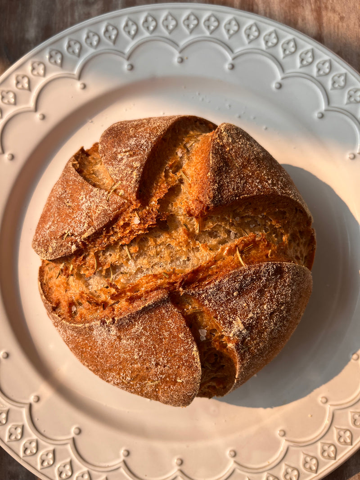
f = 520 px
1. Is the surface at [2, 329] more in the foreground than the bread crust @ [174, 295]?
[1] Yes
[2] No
2
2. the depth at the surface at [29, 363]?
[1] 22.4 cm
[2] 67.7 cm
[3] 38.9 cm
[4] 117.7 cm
3
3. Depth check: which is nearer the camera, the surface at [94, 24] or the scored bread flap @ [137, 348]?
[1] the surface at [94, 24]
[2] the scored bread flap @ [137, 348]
2
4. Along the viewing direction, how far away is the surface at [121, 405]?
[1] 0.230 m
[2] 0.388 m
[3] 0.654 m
2
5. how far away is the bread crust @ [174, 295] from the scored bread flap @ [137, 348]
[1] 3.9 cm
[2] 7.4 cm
1
